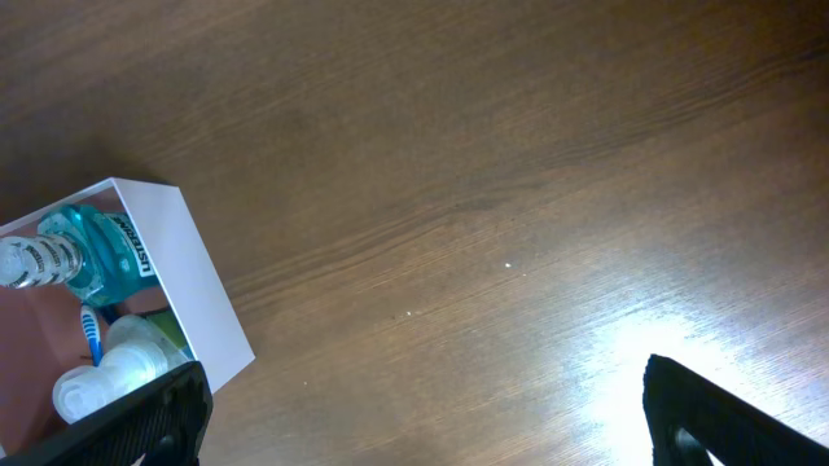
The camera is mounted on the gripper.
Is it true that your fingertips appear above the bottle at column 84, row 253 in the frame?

no

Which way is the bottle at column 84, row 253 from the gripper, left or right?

left

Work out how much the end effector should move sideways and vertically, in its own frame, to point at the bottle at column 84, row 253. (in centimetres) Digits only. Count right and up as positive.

[-22.4, -6.0]

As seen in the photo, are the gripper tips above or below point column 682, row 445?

above

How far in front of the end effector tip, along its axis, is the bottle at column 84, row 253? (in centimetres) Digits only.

18.0

